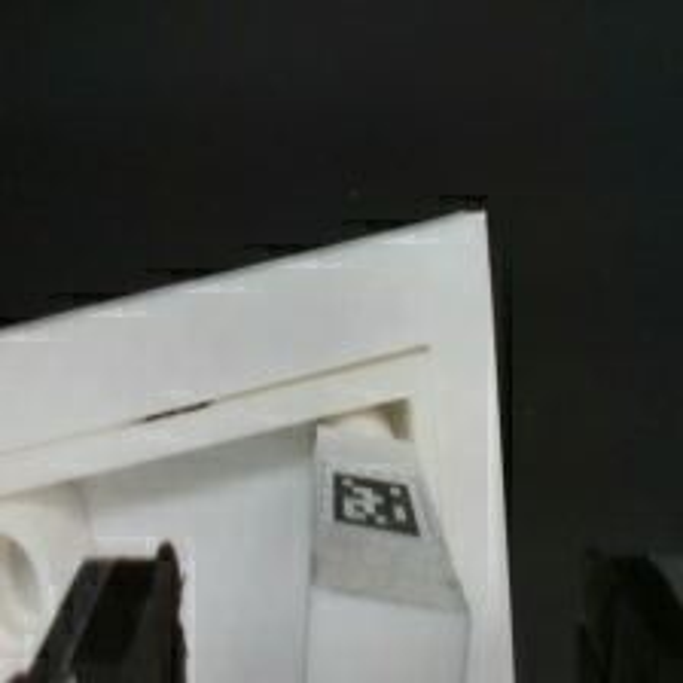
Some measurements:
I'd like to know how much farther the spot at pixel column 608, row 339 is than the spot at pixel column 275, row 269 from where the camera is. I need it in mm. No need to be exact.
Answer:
about 35 millimeters
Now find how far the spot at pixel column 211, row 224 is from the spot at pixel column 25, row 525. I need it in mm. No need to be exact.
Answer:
about 80 millimeters
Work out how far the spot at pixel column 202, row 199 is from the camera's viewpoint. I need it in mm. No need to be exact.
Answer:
about 172 millimeters
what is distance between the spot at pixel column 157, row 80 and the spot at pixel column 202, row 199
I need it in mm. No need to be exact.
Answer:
about 27 millimeters
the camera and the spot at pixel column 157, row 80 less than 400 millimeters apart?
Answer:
yes
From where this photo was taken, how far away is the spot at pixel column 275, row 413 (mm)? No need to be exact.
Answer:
about 151 millimeters
